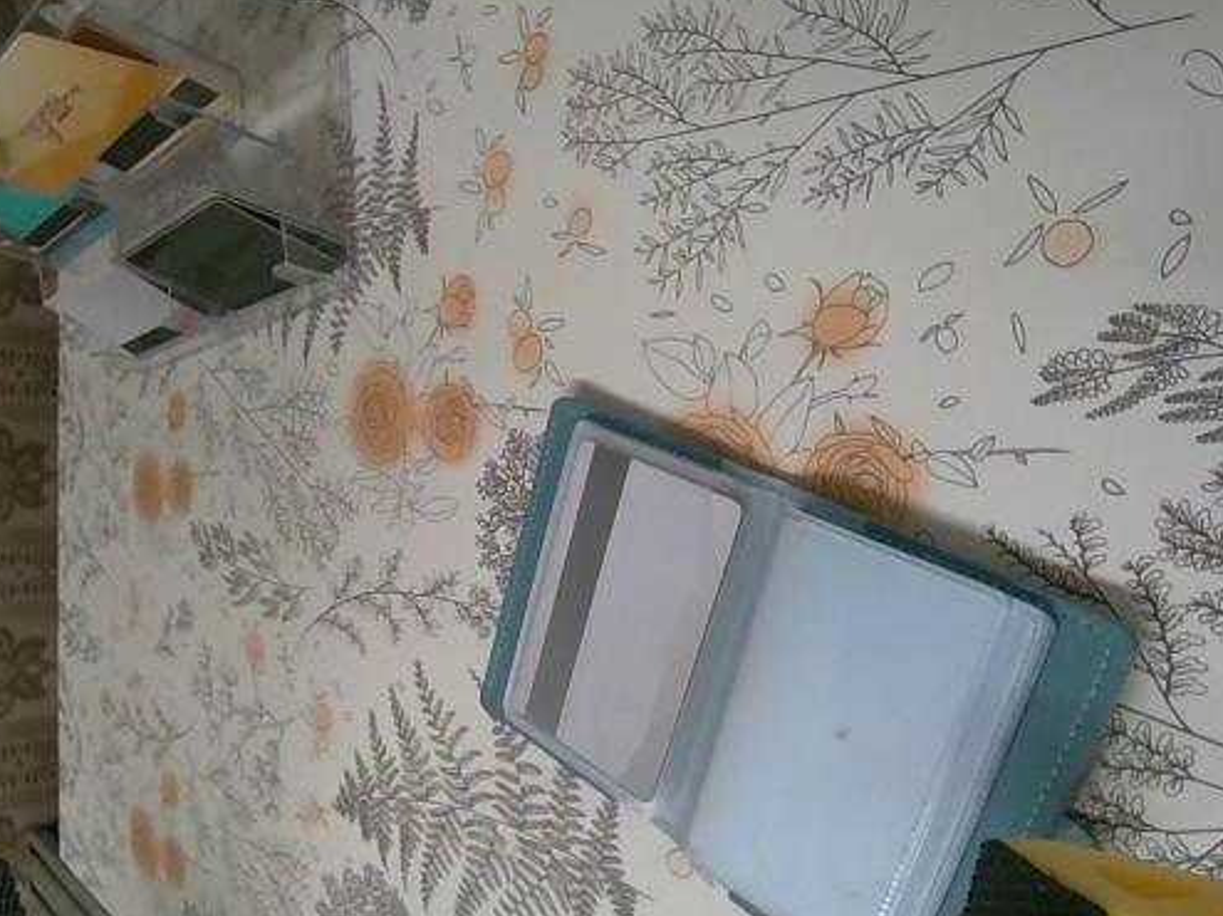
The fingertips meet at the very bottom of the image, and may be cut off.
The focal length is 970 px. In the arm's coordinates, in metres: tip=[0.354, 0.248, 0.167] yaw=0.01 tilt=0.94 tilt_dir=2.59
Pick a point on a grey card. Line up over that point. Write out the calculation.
Grey card: pixel (635, 625)
Where the gripper would land: (1042, 702)
Error right in the picture: about -0.101 m
Error up in the picture: about 0.009 m
Picture right, in the arm's axes = (cos(yaw), sin(yaw)) = (cos(0.01), sin(0.01)) = (1.000, 0.010)
Picture up, in the arm's axes = (-sin(yaw), cos(yaw)) = (-0.010, 1.000)
Move = error right * picture right + error up * picture up = -0.101 * (1.000, 0.010) + 0.009 * (-0.010, 1.000) = (-0.101, 0.008) m
New position = tip + move = (0.354, 0.248) + (-0.101, 0.008) = (0.253, 0.256) m
Distance to move = sqrt((-0.101)^2 + 0.008^2) = 0.101 m
Lined up before moving (within 0.02 m)? 0.101 >= 0.02, so no
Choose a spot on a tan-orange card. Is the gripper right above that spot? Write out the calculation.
Tan-orange card: pixel (68, 102)
Where the gripper would land: (1042, 702)
Error right in the picture: about -0.257 m
Error up in the picture: about 0.180 m
Picture right, in the arm's axes = (cos(yaw), sin(yaw)) = (cos(0.01), sin(0.01)) = (1.000, 0.010)
Picture up, in the arm's axes = (-sin(yaw), cos(yaw)) = (-0.010, 1.000)
Move = error right * picture right + error up * picture up = -0.257 * (1.000, 0.010) + 0.180 * (-0.010, 1.000) = (-0.259, 0.177) m
New position = tip + move = (0.354, 0.248) + (-0.259, 0.177) = (0.095, 0.425) m
Distance to move = sqrt((-0.259)^2 + 0.177^2) = 0.314 m
Lined up (within 0.02 m)? 0.314 >= 0.02, so no
